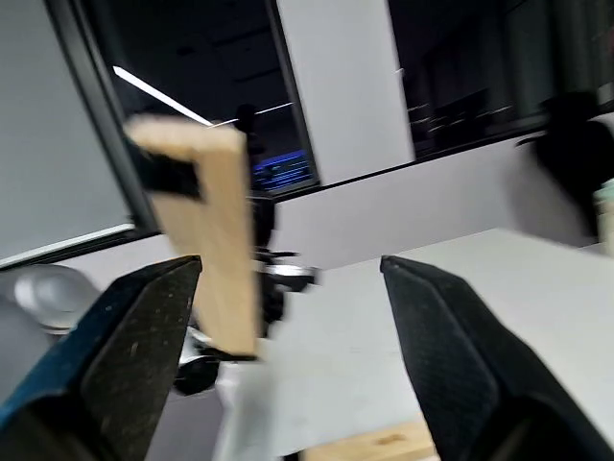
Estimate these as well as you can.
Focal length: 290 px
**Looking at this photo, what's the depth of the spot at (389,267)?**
about 94 millimeters

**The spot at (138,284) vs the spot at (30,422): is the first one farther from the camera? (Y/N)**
Y

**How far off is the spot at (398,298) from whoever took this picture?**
about 88 millimeters

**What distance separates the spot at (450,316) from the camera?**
about 62 millimeters

